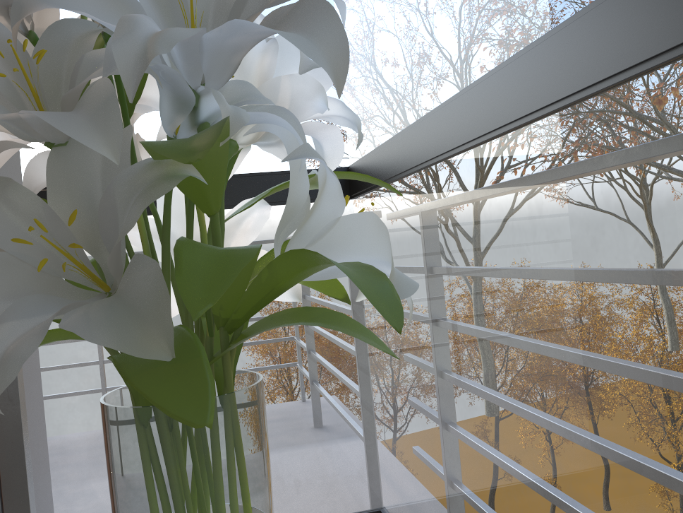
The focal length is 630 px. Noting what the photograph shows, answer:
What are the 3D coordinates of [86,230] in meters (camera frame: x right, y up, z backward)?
(-0.19, 0.02, -0.47)

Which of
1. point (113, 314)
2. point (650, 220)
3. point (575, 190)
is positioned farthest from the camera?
point (650, 220)

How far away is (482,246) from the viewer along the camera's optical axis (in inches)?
111

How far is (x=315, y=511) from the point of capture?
6.24m

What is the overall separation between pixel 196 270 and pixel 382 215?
10.5 ft

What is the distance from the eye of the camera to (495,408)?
19896 millimetres

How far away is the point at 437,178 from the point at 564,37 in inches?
658

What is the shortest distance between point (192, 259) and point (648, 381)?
14.0 feet

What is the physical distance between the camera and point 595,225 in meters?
2.63

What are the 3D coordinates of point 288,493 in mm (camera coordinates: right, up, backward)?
(-538, -2420, -6421)

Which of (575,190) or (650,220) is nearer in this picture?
(575,190)

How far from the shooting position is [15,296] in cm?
44

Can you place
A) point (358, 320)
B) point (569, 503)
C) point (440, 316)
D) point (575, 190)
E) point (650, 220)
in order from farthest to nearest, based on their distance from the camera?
point (650, 220)
point (358, 320)
point (440, 316)
point (569, 503)
point (575, 190)

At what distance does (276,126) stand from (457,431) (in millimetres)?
4618

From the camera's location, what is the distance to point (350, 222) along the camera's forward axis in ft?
1.64

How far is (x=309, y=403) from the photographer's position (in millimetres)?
7661

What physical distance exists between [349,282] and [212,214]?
6254 mm

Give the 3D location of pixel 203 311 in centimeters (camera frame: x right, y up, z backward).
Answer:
(-8, -3, -34)

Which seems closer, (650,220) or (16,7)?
(16,7)

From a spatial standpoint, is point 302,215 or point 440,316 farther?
point 440,316

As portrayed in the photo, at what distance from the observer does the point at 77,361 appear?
3551 mm

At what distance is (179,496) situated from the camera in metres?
0.49

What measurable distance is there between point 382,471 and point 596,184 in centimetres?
367
